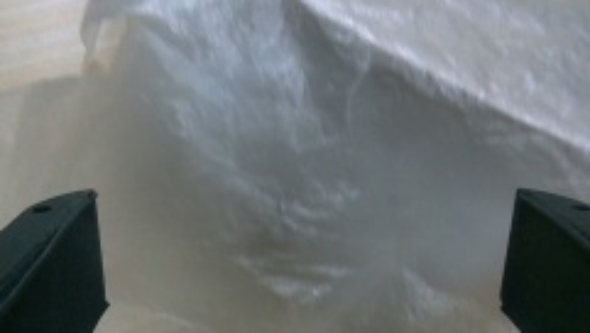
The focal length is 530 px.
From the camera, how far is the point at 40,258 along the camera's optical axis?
0.232ft

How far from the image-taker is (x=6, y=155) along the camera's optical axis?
6.46 inches

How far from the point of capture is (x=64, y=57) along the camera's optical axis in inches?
7.56

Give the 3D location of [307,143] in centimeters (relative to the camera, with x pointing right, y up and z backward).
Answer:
(0.2, 0.5, -10.6)

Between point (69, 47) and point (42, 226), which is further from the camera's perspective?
point (69, 47)

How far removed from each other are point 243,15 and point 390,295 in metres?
0.068

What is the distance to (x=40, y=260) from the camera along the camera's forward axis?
0.070 m

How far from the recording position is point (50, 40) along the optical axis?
19.6 centimetres

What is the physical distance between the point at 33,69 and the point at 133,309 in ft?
0.328

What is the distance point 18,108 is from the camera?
0.574ft

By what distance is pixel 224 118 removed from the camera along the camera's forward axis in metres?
0.106

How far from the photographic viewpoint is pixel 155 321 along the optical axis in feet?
0.462

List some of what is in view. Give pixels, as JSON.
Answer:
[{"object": "crumpled clear plastic bag", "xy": [383, 135]}]

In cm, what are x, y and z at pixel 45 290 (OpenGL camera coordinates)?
(-3.5, -1.7, -7.1)

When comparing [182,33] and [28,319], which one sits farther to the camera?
[182,33]

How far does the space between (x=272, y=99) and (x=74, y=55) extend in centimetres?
12.1

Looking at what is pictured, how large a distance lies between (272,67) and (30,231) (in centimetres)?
5.3
